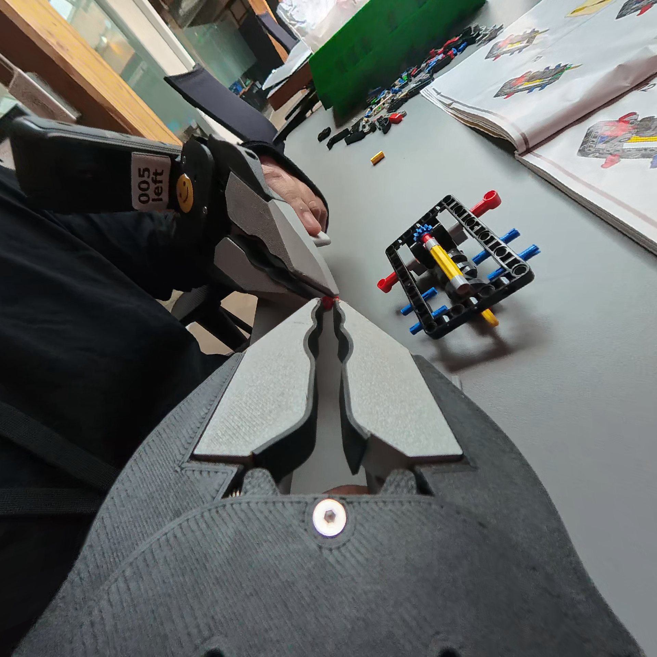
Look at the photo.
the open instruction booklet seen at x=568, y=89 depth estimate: 0.196 m
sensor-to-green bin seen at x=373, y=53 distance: 0.459 m
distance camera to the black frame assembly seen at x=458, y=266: 0.166 m
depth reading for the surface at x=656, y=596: 0.084 m
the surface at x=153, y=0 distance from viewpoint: 3.986 m
